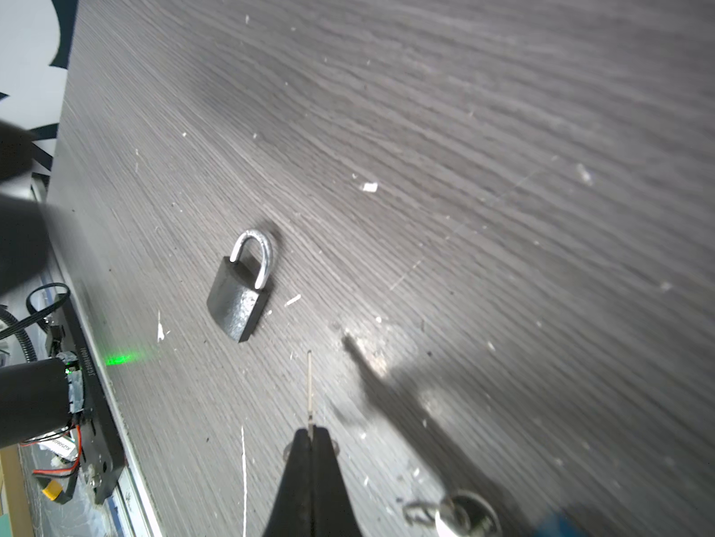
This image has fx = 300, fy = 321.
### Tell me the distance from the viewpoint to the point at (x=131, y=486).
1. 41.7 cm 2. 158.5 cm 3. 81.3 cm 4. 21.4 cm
4.

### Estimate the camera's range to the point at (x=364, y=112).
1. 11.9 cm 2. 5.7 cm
1.

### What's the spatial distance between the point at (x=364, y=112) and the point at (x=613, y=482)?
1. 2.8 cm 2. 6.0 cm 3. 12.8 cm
3.

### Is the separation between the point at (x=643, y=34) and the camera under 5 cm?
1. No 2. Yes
1.

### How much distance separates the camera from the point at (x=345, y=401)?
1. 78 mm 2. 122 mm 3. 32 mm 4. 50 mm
2.

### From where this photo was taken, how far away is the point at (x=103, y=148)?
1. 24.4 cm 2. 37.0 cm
1.

